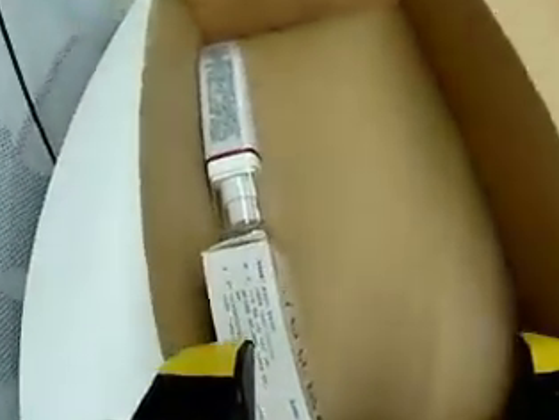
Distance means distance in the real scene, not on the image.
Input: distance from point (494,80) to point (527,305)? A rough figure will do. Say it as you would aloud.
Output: Five inches
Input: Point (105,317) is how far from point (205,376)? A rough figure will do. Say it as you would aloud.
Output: Six inches
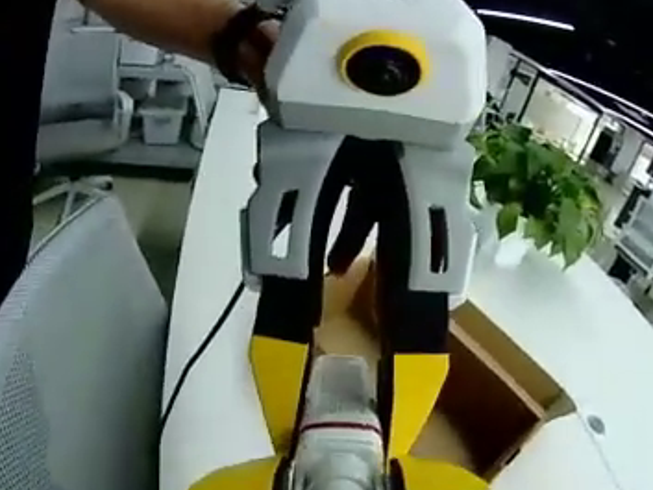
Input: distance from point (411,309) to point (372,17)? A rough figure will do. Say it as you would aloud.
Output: Four inches
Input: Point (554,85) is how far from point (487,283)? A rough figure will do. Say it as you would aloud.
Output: Two hundred forty-five inches
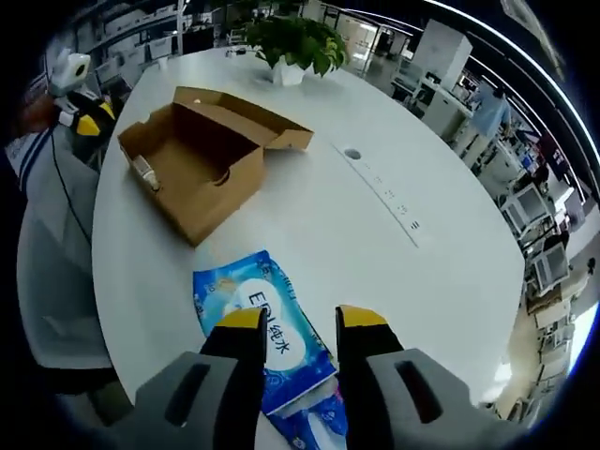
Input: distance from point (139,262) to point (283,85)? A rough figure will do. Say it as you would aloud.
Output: Twenty-eight inches
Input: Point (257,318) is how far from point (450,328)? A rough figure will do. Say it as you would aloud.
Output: Fifteen inches
